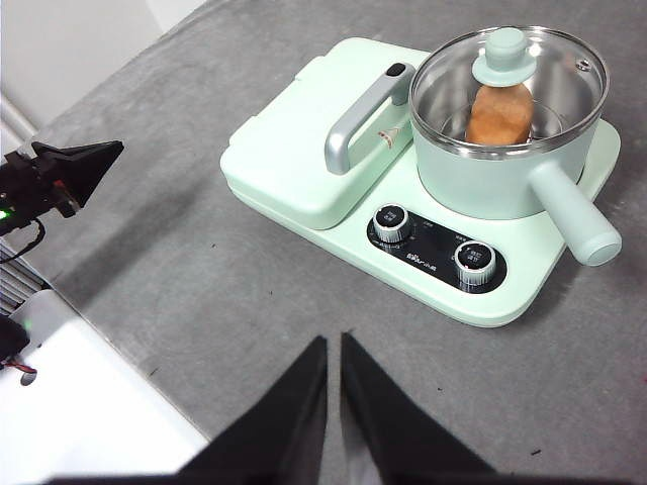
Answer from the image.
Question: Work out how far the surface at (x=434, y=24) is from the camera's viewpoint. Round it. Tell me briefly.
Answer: Around 28 inches.

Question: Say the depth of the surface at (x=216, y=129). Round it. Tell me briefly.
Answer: Somewhere near 27 inches.

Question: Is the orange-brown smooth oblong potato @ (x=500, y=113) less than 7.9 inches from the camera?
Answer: Nope

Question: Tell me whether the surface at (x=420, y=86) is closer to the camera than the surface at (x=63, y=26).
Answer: Yep

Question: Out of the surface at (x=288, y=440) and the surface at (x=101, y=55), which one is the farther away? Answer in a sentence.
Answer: The more distant is the surface at (x=101, y=55).

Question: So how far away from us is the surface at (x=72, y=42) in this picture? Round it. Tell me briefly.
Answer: About 52 inches.

